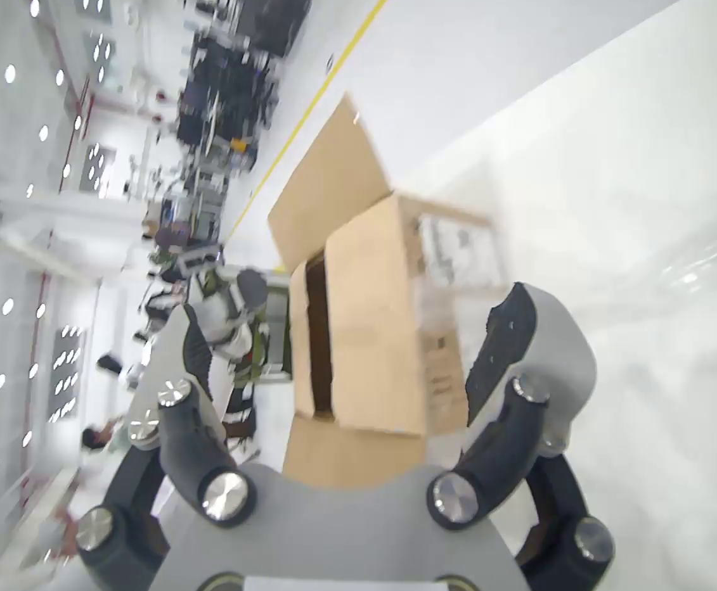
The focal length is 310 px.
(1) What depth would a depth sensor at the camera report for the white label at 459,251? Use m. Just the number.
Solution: 0.336
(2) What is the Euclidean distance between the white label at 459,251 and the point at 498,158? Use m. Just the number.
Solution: 0.158
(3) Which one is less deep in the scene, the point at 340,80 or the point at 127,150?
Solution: point at 340,80
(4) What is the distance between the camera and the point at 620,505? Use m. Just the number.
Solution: 0.260
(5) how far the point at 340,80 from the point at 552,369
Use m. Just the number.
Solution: 2.783
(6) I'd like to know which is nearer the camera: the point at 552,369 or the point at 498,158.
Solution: point at 552,369
